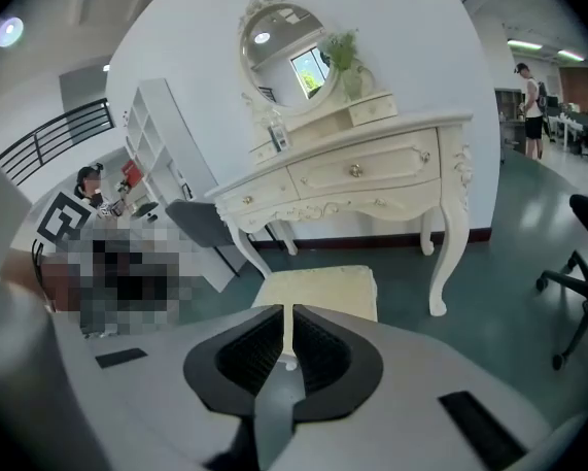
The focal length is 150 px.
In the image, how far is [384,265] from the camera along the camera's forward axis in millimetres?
857

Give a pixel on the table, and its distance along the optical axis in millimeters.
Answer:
(354,173), 338 millimeters

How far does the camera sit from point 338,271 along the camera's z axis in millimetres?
451

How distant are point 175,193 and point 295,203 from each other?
65.32 inches

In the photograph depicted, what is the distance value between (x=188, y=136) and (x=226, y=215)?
908 millimetres

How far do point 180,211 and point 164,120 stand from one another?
32.42 inches

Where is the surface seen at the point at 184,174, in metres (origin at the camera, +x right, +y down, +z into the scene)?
(-0.833, -0.456, 0.992)

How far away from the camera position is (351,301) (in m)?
0.366

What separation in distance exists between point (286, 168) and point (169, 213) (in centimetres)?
82.9

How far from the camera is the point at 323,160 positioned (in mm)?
376

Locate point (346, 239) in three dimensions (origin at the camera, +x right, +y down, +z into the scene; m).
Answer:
(0.359, 0.030, 1.039)

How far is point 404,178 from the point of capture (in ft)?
0.984

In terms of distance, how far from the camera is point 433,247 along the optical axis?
73.3 centimetres

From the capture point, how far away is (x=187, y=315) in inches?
44.52

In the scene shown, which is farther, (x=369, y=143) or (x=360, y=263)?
(x=360, y=263)

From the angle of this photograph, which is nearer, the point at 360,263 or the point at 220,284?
the point at 360,263

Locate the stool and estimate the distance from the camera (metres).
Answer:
[319,283], 0.445 metres

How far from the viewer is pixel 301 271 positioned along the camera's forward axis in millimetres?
510

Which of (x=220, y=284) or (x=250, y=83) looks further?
(x=220, y=284)
